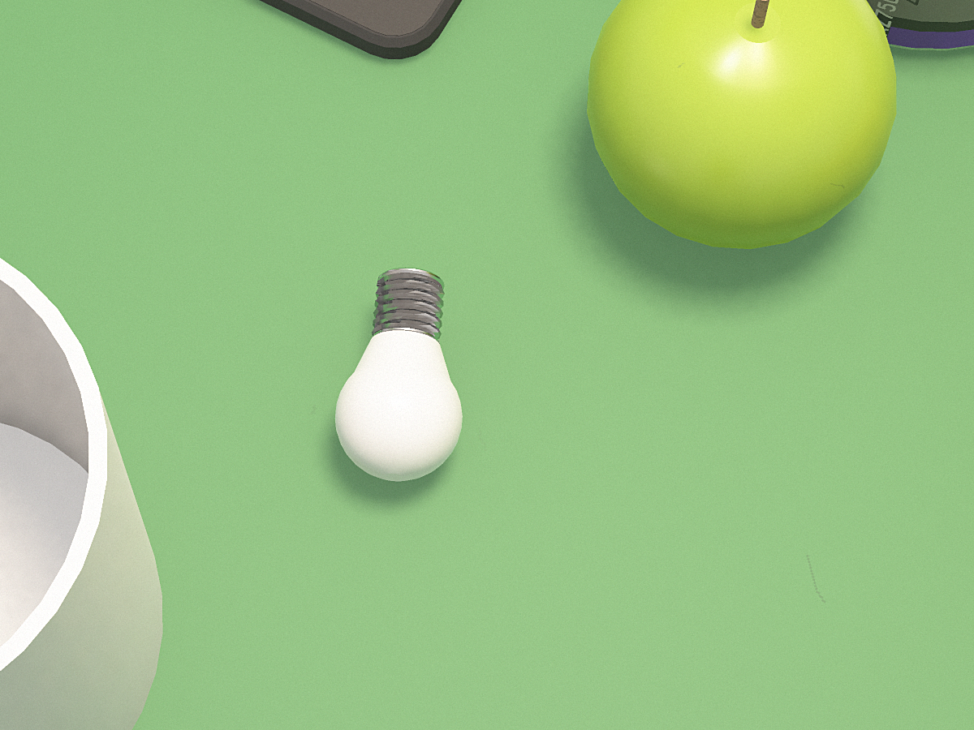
1. Of the point at (x=116, y=594) and the point at (x=664, y=343), which is a longer way from the camera?
point at (x=664, y=343)
2. Depth reading at the bulb at (x=401, y=384), in cm?
48.4
3. Is the separation between the point at (x=342, y=37) and the camera under 110 centimetres? (yes/no)
yes
4. What's the depth of the point at (x=631, y=53) in this frame, in cm?
48.6
5. Can you tell how far the point at (x=50, y=4) is from the camera, in cm?
54.3
6. The point at (x=20, y=362) — depth, in cm?
46.1
